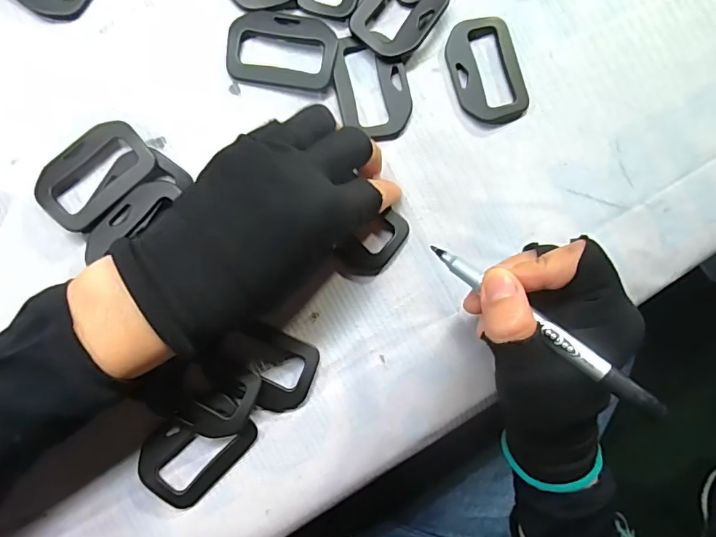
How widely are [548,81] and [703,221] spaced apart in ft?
0.426

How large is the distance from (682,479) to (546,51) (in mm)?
1250

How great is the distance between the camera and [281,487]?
258 millimetres

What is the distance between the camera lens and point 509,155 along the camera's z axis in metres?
0.284

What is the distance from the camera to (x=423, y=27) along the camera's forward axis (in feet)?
0.886

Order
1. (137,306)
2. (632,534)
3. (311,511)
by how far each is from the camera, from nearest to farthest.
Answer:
(137,306)
(311,511)
(632,534)

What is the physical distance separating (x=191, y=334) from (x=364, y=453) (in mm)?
126

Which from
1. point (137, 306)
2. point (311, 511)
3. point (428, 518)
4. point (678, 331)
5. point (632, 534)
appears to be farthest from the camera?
point (678, 331)

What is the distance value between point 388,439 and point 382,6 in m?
0.253

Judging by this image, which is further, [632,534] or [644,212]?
[632,534]

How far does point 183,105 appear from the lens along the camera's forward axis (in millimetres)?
267

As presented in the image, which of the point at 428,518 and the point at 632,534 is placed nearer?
the point at 428,518

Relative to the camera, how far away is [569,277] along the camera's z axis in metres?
0.208

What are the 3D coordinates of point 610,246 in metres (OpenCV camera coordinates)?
(0.156, -0.014, 0.290)

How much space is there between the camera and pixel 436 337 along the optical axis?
0.272 metres

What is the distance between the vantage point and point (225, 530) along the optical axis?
0.253 meters

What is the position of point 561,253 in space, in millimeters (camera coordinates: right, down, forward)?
(91, -7, 211)

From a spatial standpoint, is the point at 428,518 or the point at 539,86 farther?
the point at 428,518

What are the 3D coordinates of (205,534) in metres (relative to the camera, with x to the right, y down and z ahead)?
(-0.082, 0.143, 0.251)

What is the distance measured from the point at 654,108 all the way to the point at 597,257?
0.149m

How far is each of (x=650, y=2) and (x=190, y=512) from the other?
40.9 centimetres

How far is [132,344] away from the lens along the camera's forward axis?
18.9 centimetres

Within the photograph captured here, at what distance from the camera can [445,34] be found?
282mm
